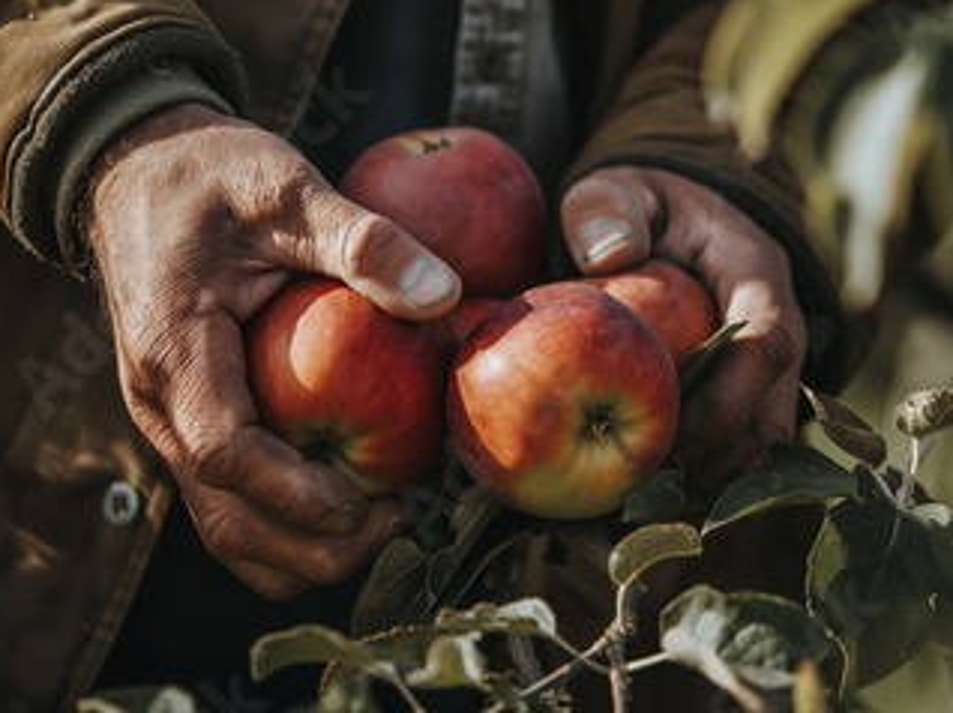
The true width of the red apple at x=561, y=402 is 3.0 inches.
From where the picture was taken, the yellowing leaf at x=813, y=1 is about 22.7 inches away.
